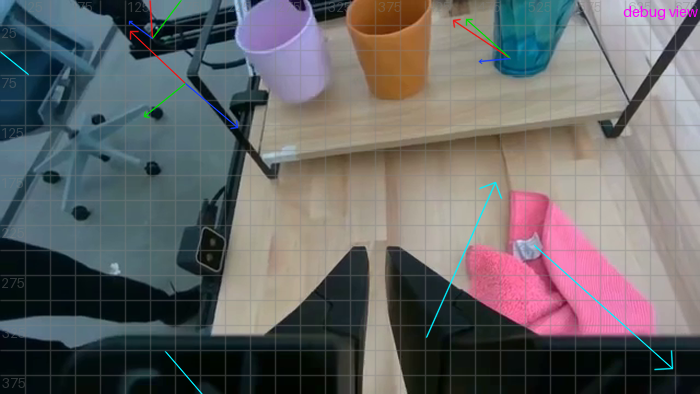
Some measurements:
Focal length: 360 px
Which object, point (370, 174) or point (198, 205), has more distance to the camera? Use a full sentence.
Looking at point (370, 174) and point (198, 205), the one further back is point (198, 205).
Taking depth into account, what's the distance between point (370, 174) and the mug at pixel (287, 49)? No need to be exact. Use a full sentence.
Point (370, 174) and the mug at pixel (287, 49) sit about 0.17m from each other.
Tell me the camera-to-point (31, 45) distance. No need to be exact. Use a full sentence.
In this image, the depth of point (31, 45) is roughly 1.29m.
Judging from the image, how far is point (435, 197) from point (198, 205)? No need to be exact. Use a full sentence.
A straight line from point (435, 197) to point (198, 205) would be 1.31m long.
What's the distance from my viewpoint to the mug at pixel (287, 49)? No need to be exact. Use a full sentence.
Relative to the camera, the mug at pixel (287, 49) sits at a depth of 0.35m.
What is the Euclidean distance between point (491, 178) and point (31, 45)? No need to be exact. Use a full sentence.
In the real scene, point (491, 178) and point (31, 45) are separated by 1.69m, point to point.
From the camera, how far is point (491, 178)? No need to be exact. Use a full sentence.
The distance between the lens and point (491, 178) is 0.40m.
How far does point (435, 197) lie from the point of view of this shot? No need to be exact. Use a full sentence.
In camera coordinates, point (435, 197) has a depth of 0.40m.
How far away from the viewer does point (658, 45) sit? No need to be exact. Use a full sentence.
Measured from the camera, point (658, 45) is 0.44m away.
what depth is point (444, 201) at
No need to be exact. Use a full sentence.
In camera coordinates, point (444, 201) has a depth of 0.40m.
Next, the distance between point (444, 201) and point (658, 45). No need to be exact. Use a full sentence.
The estimated distance from point (658, 45) to point (444, 201) is 0.34m.
